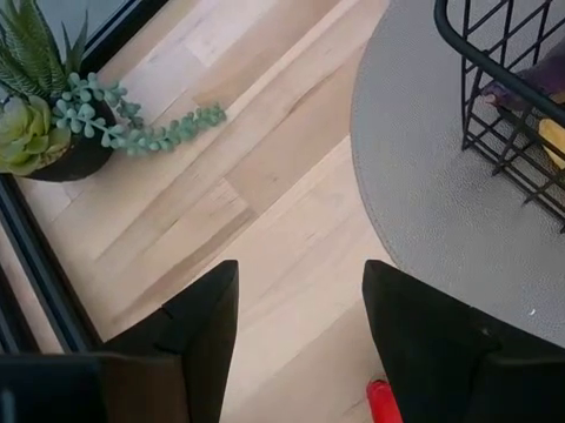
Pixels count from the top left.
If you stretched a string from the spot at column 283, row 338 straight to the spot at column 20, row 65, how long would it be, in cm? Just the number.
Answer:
29.1
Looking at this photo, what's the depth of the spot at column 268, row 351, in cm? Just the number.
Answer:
27.0
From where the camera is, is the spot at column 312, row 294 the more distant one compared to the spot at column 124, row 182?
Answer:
no
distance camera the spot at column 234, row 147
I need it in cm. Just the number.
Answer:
32.3
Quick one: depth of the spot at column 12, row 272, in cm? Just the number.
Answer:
33.2
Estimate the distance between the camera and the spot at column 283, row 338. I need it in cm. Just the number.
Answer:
27.1
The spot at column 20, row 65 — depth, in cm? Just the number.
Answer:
28.5
